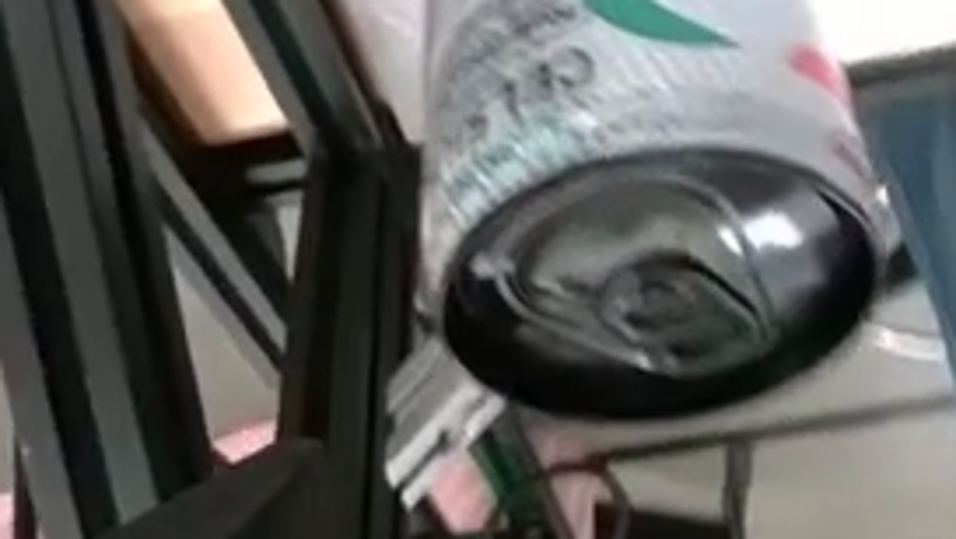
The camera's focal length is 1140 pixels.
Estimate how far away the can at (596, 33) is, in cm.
15.8
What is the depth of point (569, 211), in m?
0.145
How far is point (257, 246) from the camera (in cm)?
35.7
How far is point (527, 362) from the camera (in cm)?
16.5
